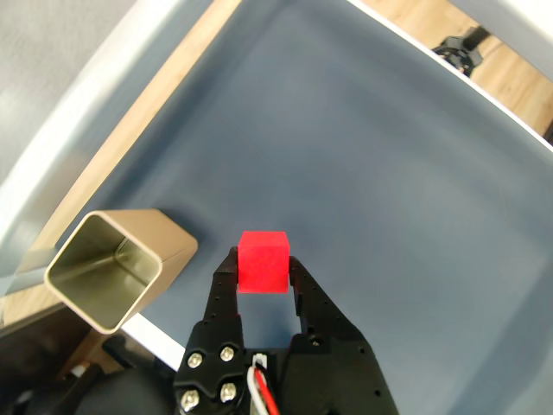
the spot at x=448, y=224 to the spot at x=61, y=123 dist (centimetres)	34.5
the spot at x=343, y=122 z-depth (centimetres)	22.9
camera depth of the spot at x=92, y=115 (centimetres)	14.2
